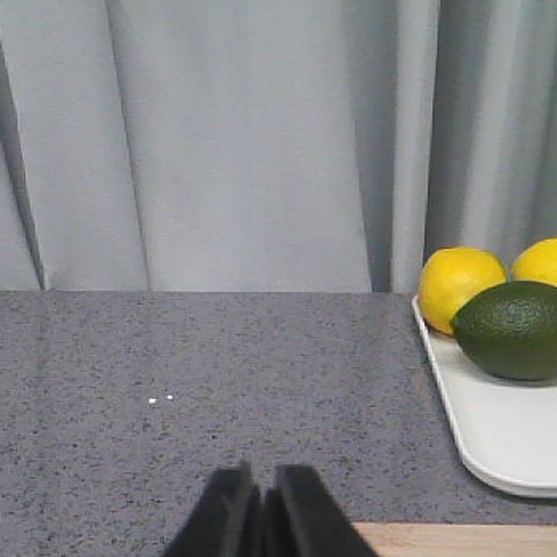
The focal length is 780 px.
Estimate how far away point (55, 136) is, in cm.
60.2
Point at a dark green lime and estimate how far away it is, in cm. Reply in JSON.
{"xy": [524, 331], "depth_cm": 49.1}
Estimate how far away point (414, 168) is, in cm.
62.4
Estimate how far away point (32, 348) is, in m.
0.57
